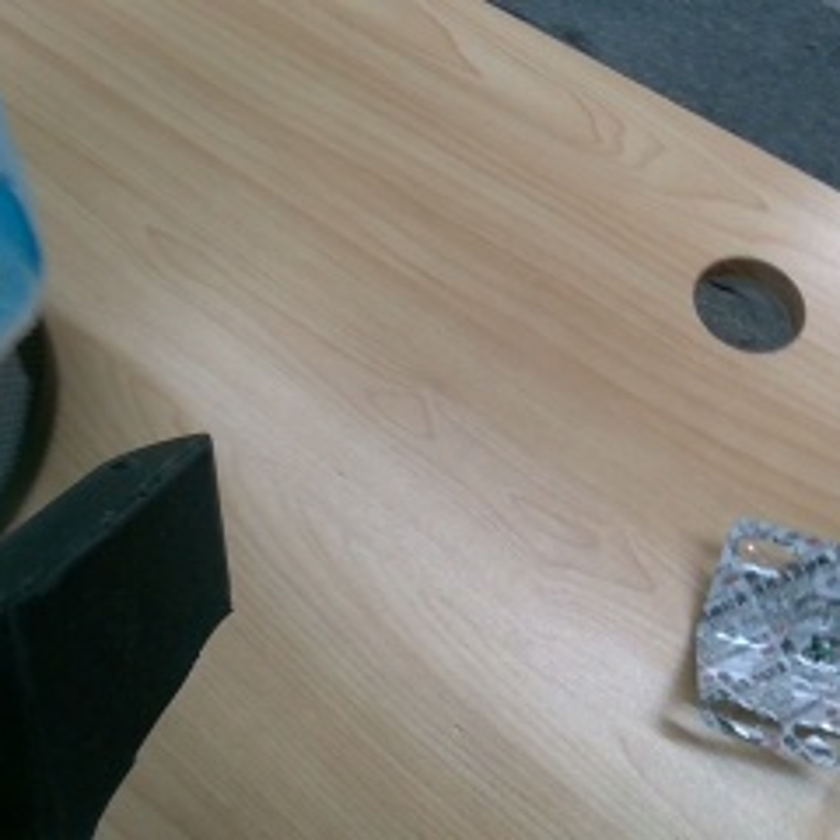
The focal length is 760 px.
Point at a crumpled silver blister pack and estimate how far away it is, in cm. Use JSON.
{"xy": [789, 642], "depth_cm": 26.1}
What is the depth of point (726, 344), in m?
0.317
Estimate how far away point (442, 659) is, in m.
0.257
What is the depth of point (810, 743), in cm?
23.2
